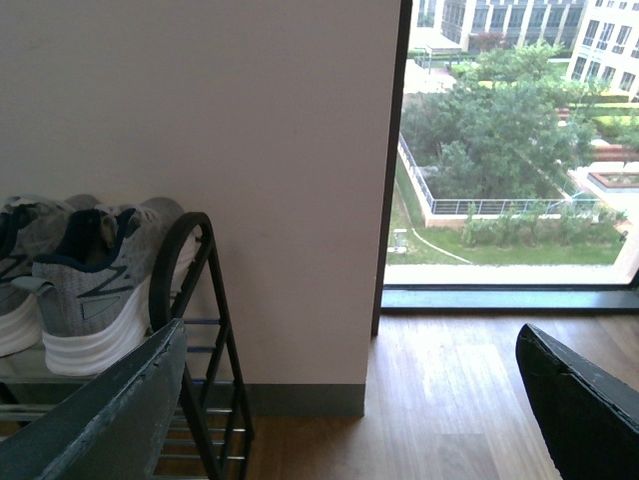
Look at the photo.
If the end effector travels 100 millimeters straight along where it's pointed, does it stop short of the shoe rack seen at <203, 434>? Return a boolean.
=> True
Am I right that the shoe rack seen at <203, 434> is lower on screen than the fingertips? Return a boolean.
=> True
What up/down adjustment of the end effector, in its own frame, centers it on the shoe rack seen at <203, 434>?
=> Down: 340 millimeters
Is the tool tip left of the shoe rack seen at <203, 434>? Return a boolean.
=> False
